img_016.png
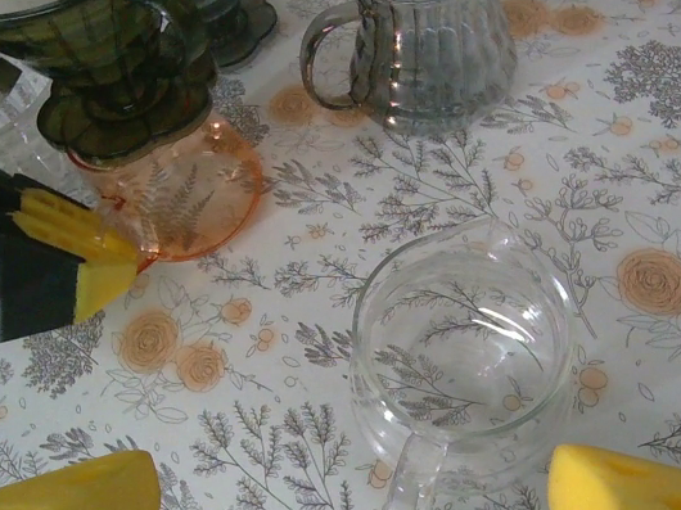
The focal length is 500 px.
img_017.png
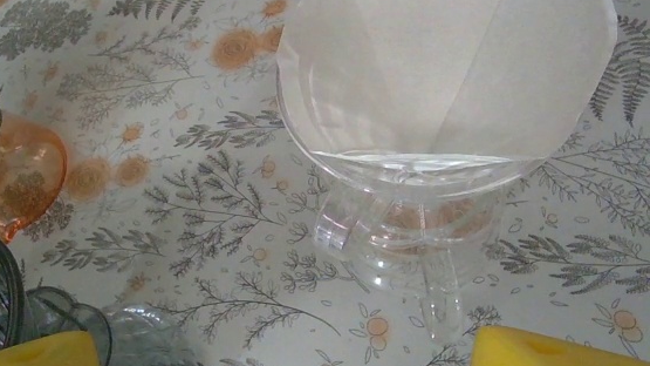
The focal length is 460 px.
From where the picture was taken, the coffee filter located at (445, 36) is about 0.184 m away.
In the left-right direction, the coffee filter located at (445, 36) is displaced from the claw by 0.067 m to the right.
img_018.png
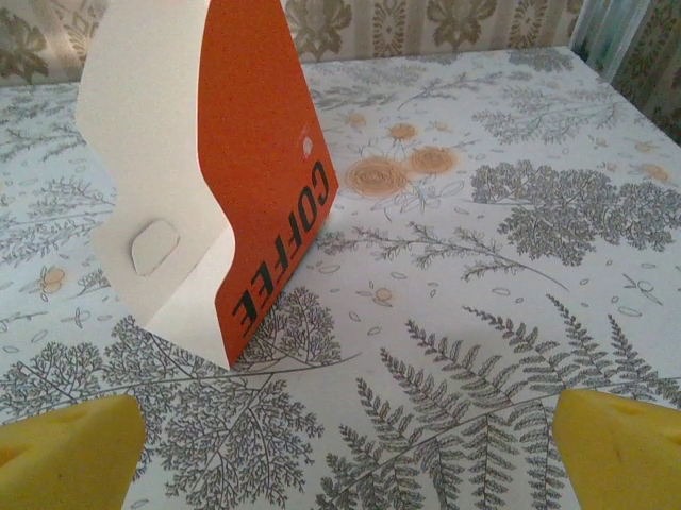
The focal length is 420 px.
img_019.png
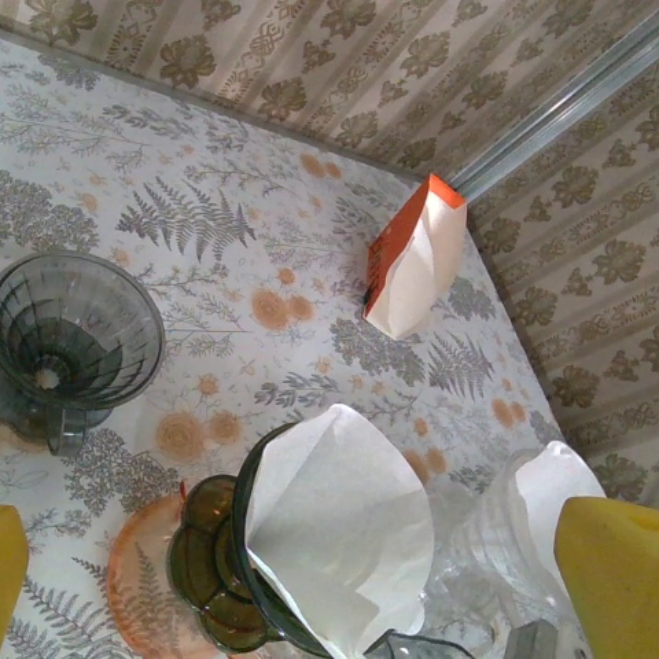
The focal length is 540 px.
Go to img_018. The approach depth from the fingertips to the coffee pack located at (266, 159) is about 0.101 m.
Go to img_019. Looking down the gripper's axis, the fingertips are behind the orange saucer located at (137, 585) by 0.167 m.
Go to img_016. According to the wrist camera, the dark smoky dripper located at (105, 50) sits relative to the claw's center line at 0.071 m up.
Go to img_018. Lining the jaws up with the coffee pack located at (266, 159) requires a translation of 0.032 m to the left and 0.035 m up.
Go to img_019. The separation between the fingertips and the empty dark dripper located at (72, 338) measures 0.315 m.
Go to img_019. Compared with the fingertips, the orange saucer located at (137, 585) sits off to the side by 0.094 m to the left.
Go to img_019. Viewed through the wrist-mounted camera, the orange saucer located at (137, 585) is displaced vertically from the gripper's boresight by 0.227 m down.
